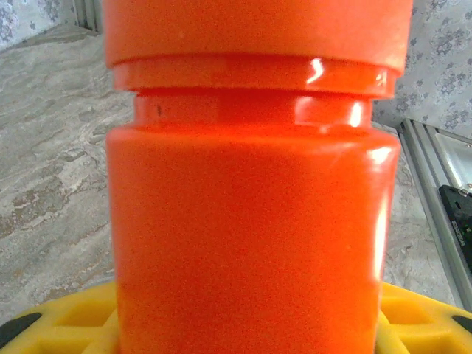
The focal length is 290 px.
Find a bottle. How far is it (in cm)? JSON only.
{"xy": [251, 222], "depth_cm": 4.7}
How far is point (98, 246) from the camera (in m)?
0.281
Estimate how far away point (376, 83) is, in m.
0.052
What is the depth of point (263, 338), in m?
0.051
